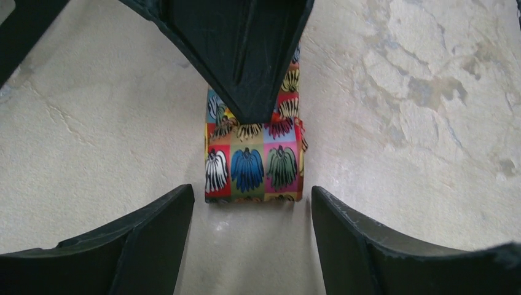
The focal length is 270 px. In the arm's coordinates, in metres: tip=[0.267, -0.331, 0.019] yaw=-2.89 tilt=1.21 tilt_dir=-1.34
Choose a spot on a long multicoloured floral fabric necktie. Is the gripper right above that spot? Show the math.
Long multicoloured floral fabric necktie: pixel (254, 155)
Going straight down, the gripper lands at: (250, 192)
Error right in the image ≈ 0.001 m
Error up in the image ≈ 0.013 m
Image right, in the arm's axes = (cos(yaw), sin(yaw)) = (cos(-2.89), sin(-2.89)) = (-0.969, -0.249)
Image up, in the arm's axes = (-sin(yaw), cos(yaw)) = (0.249, -0.969)
Move = error right × image right + error up × image up = 0.001 × (-0.969, -0.249) + 0.013 × (0.249, -0.969) = (0.002, -0.013) m
Goal = tip + move = (0.267, -0.331) + (0.002, -0.013) = (0.269, -0.344) m
Distance to move = √(0.002² + (-0.013)²) = 0.013 m
Lined up (within 0.02 m)? 0.013 < 0.02, so yes
